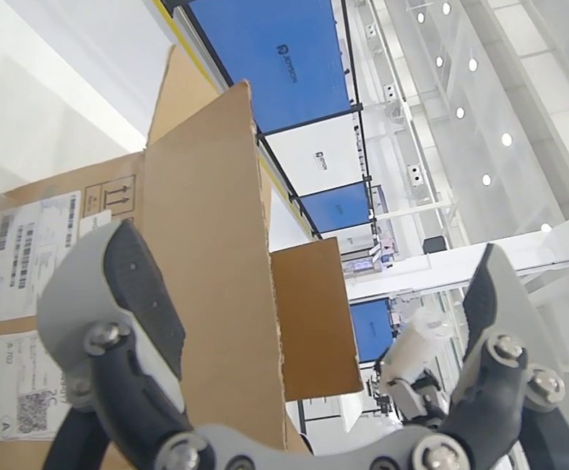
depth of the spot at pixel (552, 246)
436.2 cm

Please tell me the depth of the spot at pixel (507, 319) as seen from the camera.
8.6 cm

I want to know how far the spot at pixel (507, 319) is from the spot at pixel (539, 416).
2.4 cm

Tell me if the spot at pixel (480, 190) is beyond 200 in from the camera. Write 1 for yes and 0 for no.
1

